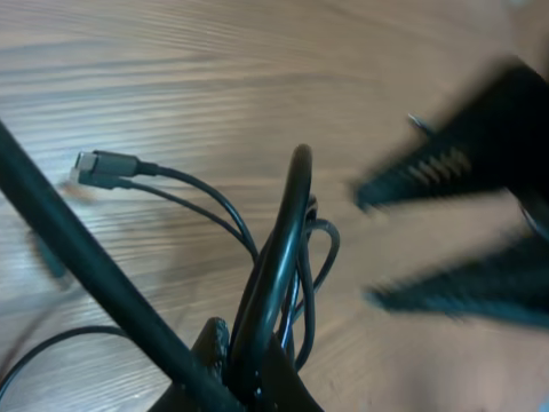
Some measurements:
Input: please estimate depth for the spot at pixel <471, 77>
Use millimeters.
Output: That's 694 mm.
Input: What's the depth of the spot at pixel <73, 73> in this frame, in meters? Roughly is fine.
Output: Looks like 0.27 m.
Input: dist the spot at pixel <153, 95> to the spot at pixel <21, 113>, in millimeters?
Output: My estimate is 104 mm.
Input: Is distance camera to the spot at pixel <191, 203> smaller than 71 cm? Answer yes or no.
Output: yes
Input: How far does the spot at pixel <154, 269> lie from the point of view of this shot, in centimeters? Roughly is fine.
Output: Close to 29 cm.
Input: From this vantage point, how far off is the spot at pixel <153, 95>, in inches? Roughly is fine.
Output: 12 in or so.
